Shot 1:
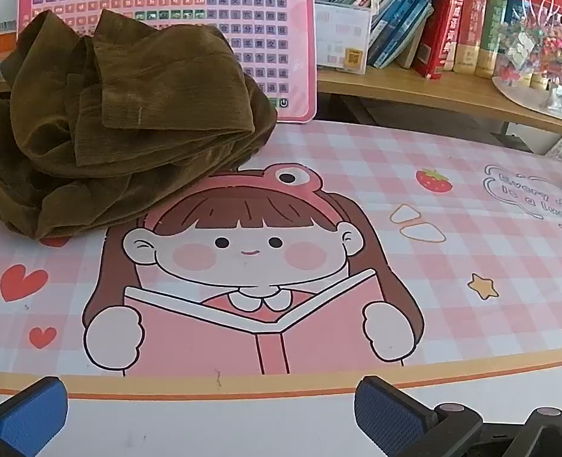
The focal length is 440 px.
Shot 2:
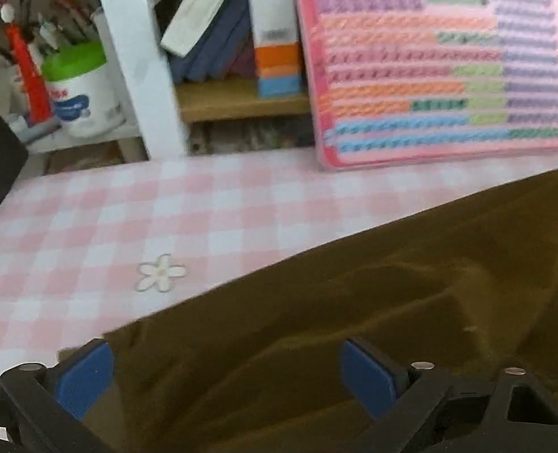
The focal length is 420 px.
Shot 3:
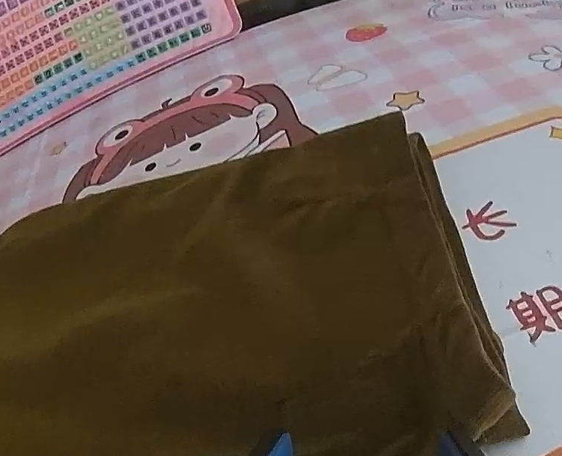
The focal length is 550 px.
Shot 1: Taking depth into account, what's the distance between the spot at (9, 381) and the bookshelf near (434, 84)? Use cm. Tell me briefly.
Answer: That's roughly 56.2 cm.
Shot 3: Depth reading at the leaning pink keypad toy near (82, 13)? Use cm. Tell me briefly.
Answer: Close to 54.0 cm.
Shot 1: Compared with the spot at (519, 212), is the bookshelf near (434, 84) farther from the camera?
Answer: Yes.
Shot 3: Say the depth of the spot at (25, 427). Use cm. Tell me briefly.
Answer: Roughly 25.6 cm from the viewpoint.
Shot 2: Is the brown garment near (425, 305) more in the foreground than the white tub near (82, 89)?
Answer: Yes.
